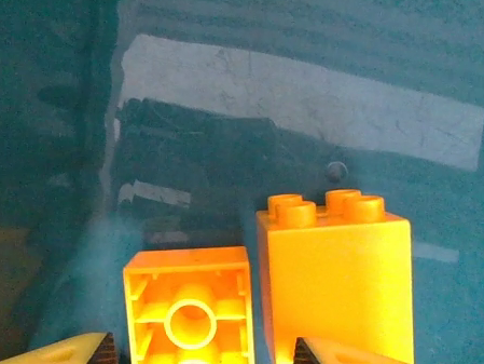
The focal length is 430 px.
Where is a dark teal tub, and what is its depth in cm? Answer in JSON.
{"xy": [317, 69], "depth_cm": 12.1}
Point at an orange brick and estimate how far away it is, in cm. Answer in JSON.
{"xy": [188, 306], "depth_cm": 10.9}
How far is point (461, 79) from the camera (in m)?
0.119
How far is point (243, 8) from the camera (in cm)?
12.0
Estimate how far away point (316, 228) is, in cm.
9.4
